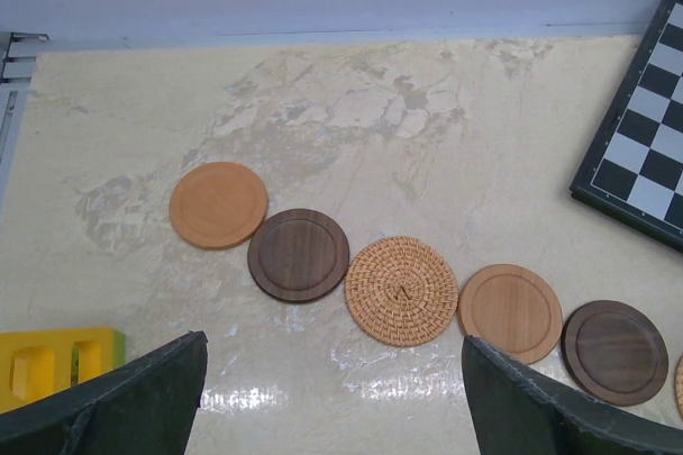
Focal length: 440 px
fingers to the yellow block at 47,365 how far
Answer:
approximately 21.2 cm
